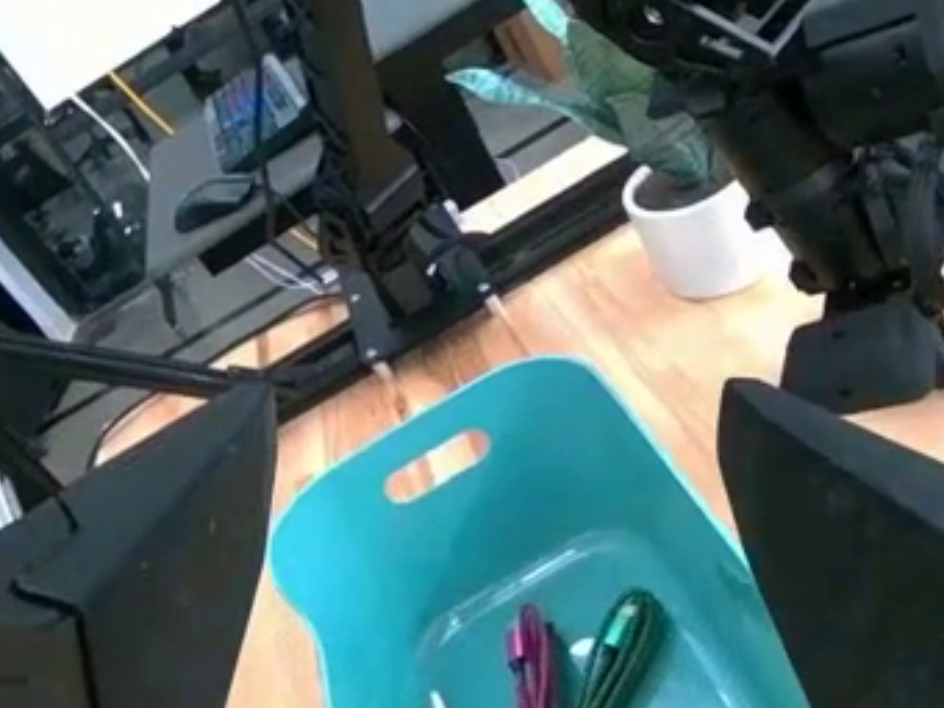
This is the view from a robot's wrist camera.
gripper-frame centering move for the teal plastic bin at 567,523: Right 6.9 centimeters / down 25.0 centimeters.
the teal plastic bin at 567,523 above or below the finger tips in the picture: Below.
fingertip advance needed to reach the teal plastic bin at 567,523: 31.4 centimeters.
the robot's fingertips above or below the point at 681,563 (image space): Above.
